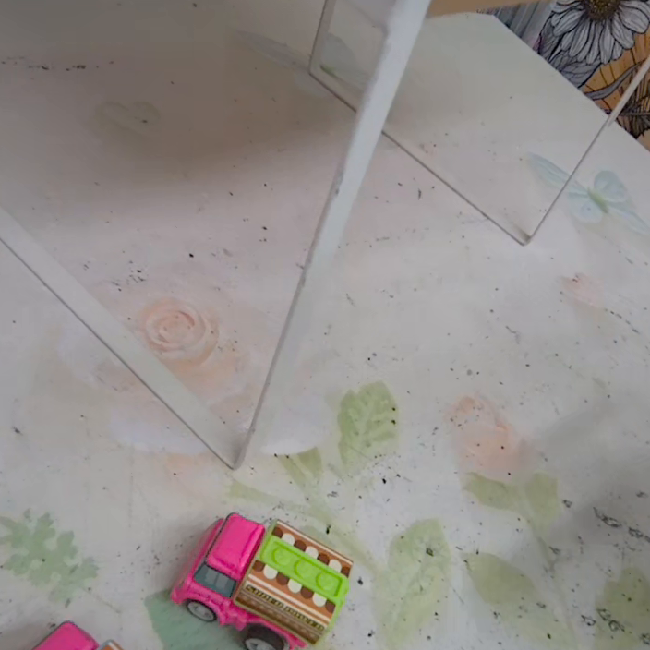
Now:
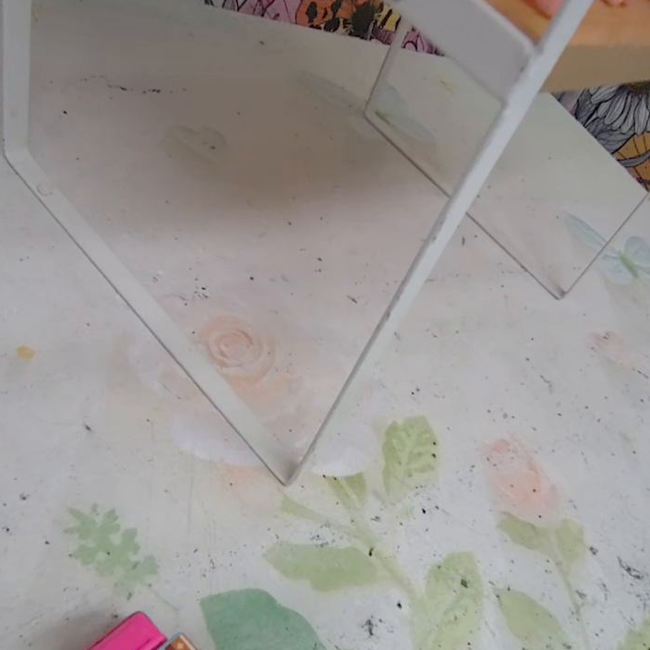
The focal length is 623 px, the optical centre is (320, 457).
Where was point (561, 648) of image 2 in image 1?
[535, 608]
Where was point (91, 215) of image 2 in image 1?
[14, 206]
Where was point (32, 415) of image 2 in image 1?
out of view
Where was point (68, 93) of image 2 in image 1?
out of view
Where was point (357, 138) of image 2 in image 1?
[302, 96]
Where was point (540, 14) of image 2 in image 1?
out of view
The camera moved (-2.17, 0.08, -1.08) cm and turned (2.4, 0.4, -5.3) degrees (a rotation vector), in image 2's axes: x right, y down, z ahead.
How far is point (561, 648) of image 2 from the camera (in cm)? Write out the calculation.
In image 1: (535, 608)
Lens distortion: small, but non-square pixels can throw off triangulation
Estimated depth: about 26.1 cm
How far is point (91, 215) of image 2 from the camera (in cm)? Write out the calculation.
In image 1: (14, 206)
Lens distortion: small, but non-square pixels can throw off triangulation
Estimated depth: about 29.4 cm
